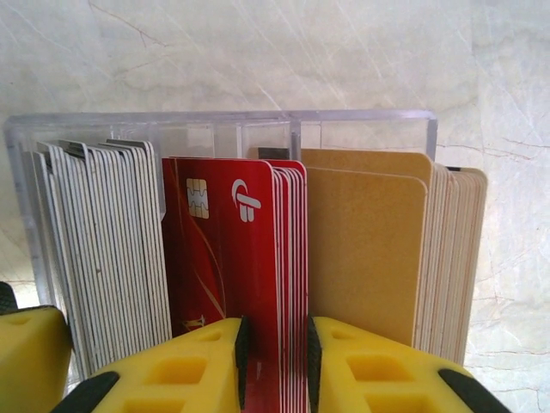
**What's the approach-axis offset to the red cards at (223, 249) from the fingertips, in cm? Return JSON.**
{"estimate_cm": 0.8}

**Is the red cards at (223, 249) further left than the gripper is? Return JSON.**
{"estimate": true}

